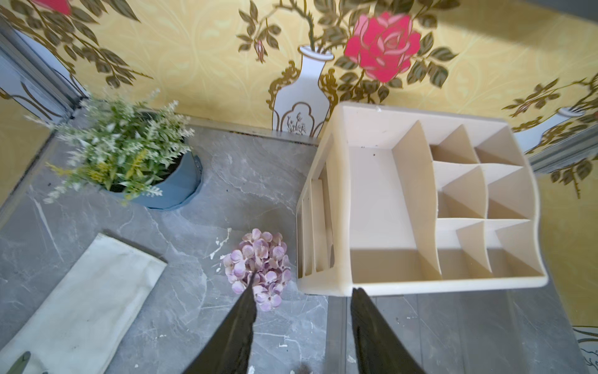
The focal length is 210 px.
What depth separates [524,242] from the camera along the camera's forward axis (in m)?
0.21

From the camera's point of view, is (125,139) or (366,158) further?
(125,139)

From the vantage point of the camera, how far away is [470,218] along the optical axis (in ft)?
0.64

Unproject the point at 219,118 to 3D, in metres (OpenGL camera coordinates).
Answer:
(-0.202, 0.147, -0.516)

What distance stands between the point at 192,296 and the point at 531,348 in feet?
2.13

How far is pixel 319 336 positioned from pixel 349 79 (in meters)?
0.45

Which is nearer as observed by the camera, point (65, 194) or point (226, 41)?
point (226, 41)

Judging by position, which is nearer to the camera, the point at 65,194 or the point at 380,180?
the point at 380,180

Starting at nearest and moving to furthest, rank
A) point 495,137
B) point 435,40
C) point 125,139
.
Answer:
point 495,137, point 125,139, point 435,40

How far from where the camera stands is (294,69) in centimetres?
39.7

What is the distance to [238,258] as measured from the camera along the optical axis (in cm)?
29.7

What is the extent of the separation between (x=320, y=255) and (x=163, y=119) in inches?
10.90

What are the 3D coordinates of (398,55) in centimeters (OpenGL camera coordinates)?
(16.9, 20.6, -36.3)

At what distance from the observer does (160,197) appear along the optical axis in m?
0.33

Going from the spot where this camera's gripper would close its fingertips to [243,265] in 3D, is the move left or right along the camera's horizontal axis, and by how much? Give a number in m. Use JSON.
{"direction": "left", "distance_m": 0.082}

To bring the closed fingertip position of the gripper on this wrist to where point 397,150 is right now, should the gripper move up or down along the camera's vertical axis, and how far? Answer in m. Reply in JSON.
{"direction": "up", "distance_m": 0.084}

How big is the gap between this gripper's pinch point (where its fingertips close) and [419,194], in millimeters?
161

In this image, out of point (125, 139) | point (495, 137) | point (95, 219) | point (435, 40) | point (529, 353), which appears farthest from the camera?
point (529, 353)

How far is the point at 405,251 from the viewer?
0.20 metres

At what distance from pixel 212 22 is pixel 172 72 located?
14.6 centimetres

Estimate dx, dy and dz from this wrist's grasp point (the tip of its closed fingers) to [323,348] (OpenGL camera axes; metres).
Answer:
(0.038, -0.215, -0.260)

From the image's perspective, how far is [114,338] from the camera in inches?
12.18

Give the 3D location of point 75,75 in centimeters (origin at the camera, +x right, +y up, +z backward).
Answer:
(-47.3, 20.7, -43.8)

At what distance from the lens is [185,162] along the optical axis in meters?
0.33

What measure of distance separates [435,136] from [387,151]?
2.09 inches

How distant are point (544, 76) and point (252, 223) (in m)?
0.60

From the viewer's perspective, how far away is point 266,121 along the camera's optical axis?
1.697ft
